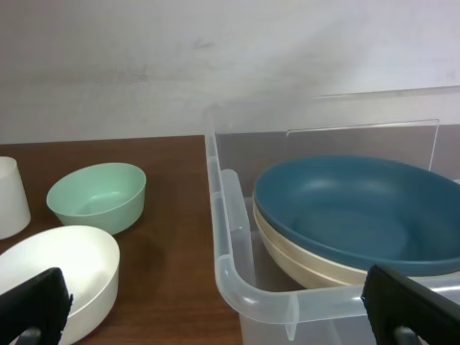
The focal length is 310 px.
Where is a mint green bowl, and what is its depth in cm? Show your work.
Location: (96, 197)
Opposite edges: (54, 185), (143, 203)
Apparent span = sqrt((143 - 54)**2 + (203 - 185)**2) = 91 px
Actual span ~ 11.7 cm
Distance from the camera = focal length * actual span / apparent span = 310 * 11.7 / 91 = 39.9 cm
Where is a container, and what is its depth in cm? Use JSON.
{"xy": [449, 129], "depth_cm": 38.6}
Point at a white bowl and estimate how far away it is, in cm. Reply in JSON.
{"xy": [77, 248], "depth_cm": 31.5}
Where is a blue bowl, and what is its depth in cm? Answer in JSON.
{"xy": [370, 211], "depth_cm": 35.0}
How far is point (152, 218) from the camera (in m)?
0.40
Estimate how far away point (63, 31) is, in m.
0.54
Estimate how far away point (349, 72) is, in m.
0.57
